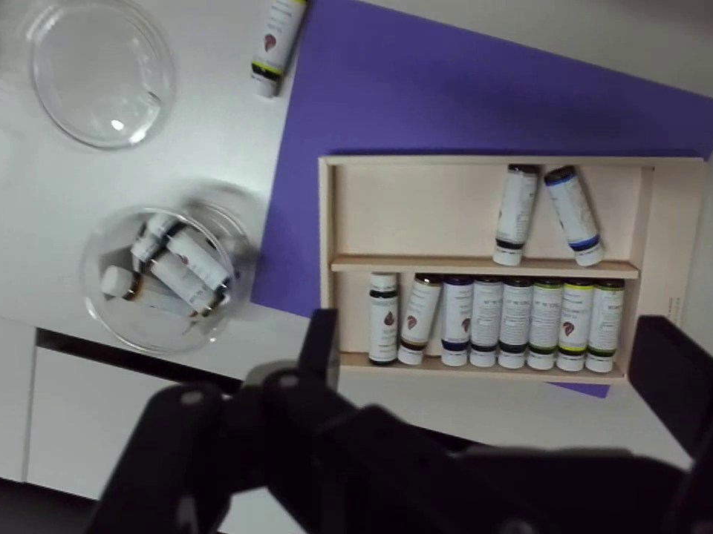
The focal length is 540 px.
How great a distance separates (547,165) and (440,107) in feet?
0.313

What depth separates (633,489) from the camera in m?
0.086

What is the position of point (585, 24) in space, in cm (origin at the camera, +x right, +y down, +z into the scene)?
(17.0, -18.1, 39.7)

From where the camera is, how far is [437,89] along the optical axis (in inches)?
16.54

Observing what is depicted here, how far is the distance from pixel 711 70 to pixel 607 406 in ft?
0.946

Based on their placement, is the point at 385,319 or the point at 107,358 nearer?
the point at 385,319

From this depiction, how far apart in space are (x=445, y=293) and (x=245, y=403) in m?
0.344

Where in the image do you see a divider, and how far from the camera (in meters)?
(428, 265), 0.439 meters

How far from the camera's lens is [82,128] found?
1.510ft

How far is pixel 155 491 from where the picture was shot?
0.085 meters

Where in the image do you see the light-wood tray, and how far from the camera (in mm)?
(673, 222), 402 mm

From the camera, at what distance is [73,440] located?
544mm

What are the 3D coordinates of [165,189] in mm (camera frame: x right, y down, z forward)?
(-160, -65, 467)

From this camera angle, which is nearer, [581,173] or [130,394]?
[581,173]

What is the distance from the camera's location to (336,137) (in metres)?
0.439

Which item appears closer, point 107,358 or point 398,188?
point 398,188

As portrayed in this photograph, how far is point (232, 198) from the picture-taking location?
463mm

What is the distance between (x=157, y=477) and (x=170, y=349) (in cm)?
41.9

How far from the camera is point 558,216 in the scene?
1.413 ft
